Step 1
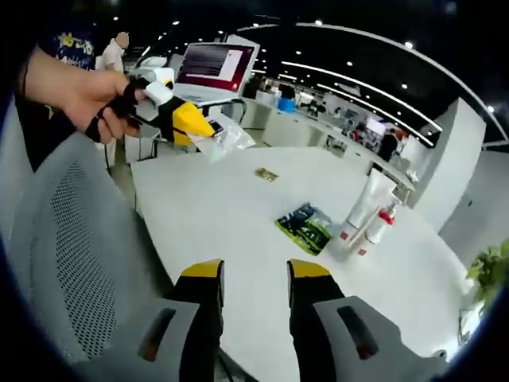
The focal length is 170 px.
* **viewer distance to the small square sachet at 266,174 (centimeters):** 52.5
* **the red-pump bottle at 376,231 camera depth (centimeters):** 24.7
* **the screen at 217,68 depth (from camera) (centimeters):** 54.6
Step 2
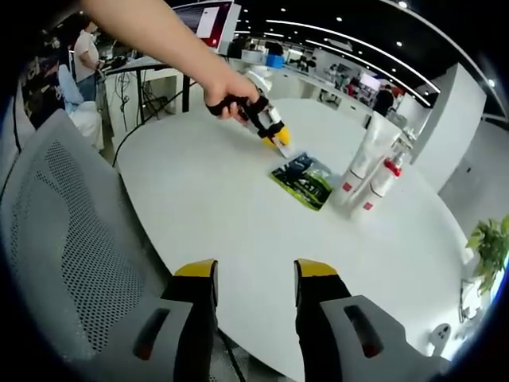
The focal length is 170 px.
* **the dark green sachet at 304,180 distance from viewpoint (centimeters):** 33.1
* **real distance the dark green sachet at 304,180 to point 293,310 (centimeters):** 24.2
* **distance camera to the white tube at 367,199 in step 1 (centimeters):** 26.9
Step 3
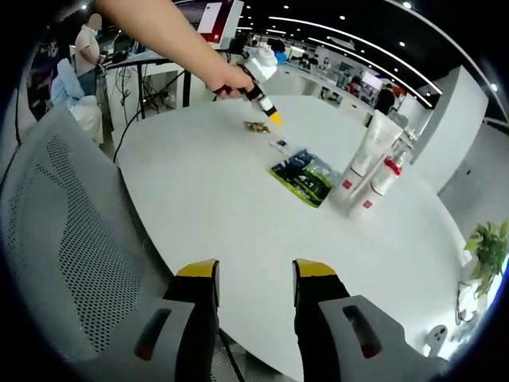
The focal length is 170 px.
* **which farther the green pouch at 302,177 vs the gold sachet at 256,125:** gold sachet
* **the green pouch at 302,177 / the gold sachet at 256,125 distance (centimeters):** 20.5
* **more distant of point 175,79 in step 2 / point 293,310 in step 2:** point 175,79 in step 2
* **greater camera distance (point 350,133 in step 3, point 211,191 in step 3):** point 350,133 in step 3
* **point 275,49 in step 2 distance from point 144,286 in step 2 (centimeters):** 482.9
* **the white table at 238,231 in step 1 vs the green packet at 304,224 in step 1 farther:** green packet
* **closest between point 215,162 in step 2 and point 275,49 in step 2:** point 215,162 in step 2
